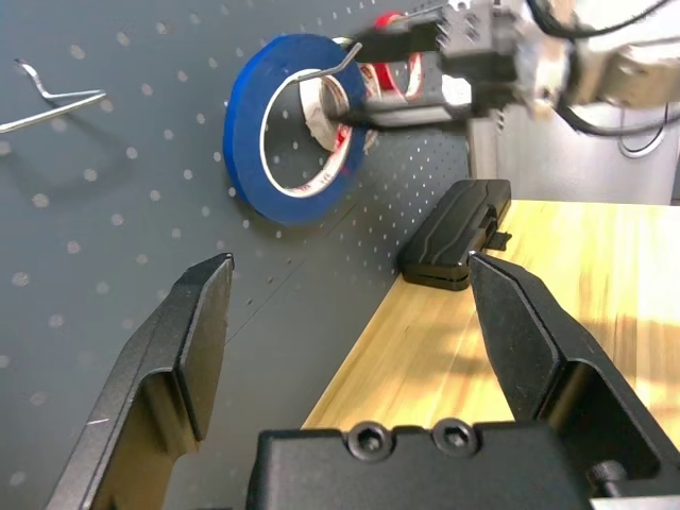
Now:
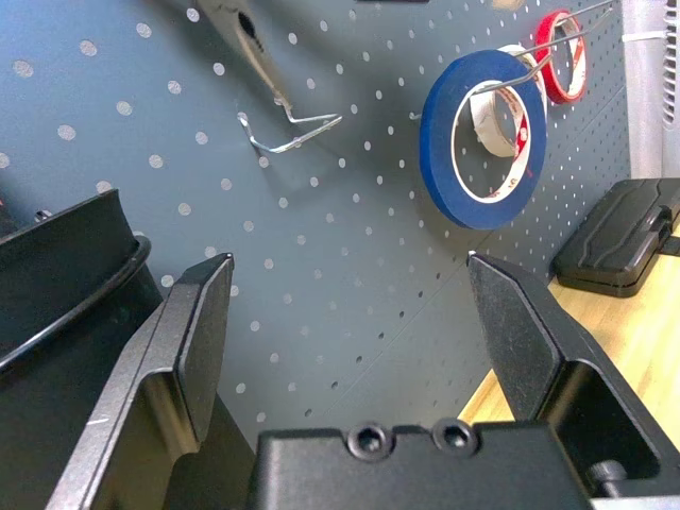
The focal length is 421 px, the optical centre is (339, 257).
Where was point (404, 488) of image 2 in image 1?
on the gripper
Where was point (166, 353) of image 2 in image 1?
on the gripper
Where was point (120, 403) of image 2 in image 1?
on the gripper
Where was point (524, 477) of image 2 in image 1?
on the gripper
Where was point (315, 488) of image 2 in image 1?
on the gripper
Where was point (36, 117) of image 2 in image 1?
out of view
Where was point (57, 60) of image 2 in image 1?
out of view
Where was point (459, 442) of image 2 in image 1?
on the gripper
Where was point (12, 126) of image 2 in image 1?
out of view
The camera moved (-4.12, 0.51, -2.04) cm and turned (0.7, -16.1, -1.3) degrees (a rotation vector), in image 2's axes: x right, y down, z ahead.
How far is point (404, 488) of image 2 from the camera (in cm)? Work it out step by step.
Same point in image 1: it moves with the camera, so can't triangulate
Depth ≈ 5.5 cm
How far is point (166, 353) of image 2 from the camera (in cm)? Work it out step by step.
Same point in image 1: it moves with the camera, so can't triangulate
Depth ≈ 7.9 cm
